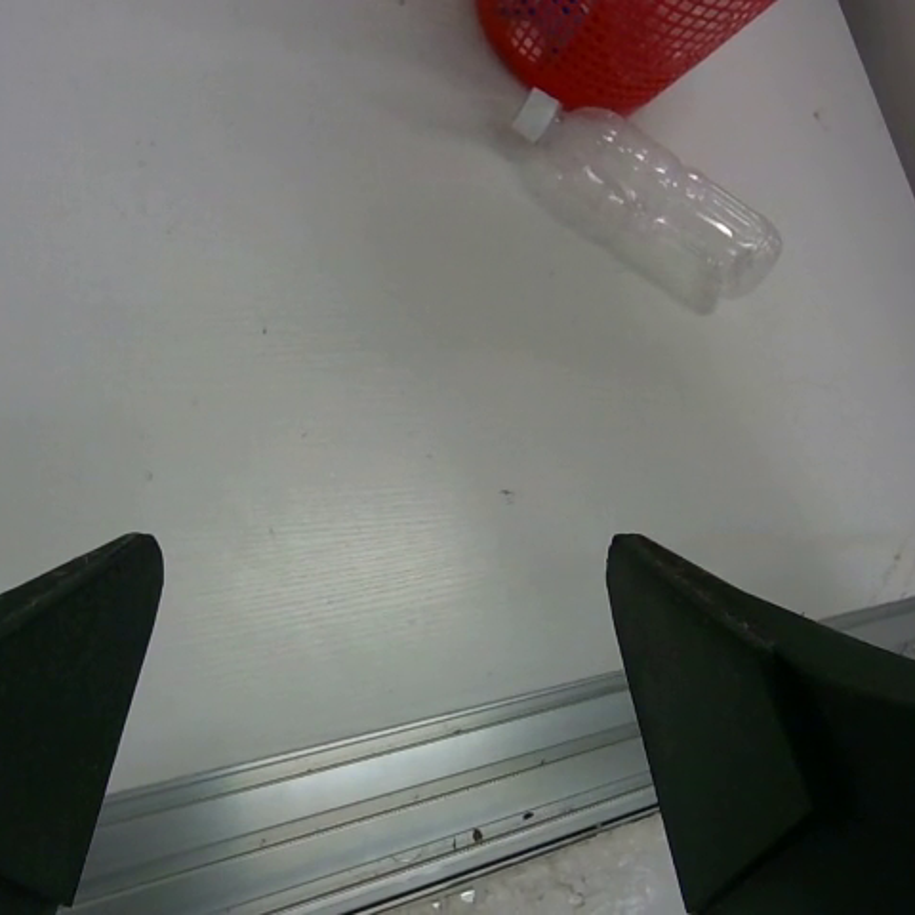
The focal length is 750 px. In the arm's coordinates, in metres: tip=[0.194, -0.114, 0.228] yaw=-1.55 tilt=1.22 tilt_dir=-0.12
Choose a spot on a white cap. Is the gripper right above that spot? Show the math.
White cap: pixel (534, 117)
Going straight down, the gripper lands at: (227, 641)
Gap right in the picture ≈ 0.178 m
Gap up in the picture ≈ 0.350 m
Picture right, in the arm's axes = (cos(yaw), sin(yaw)) = (cos(-1.55), sin(-1.55)) = (0.021, -1.000)
Picture up, in the arm's axes = (-sin(yaw), cos(yaw)) = (1.000, 0.021)
Move = gap right · picture right + gap up · picture up = 0.178 · (0.021, -1.000) + 0.350 · (1.000, 0.021) = (0.354, -0.171) m
Goal = tip + move = (0.194, -0.114) + (0.354, -0.171) = (0.548, -0.285) m
Length of the move = √(0.354² + (-0.171)²) = 0.393 m
Lined up (within 0.02 m)? 0.393 ≥ 0.02, so no
